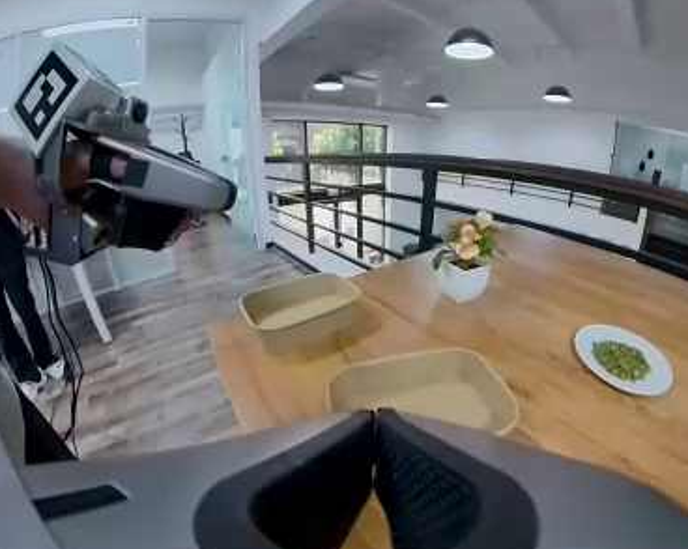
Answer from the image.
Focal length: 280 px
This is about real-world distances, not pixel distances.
The distance separating the point at [272, 238] and the point at [141, 409] is roughly 225 centimetres.
Seen from the camera, the point at [141, 316] lies at a depth of 191 centimetres.
From the point at [221, 135] to the point at [141, 316] it is 248 centimetres.
When the point at [141, 409] and the point at [272, 238] are compared by distance to the camera, the closer is the point at [141, 409].
Straight-line distance, the point at [498, 30] to the point at [316, 38]: 305 centimetres.
Of the pair the point at [498, 30] and the point at [316, 38], the one farther out is the point at [316, 38].
Judging by eye, the point at [546, 88] is 385 centimetres from the camera.
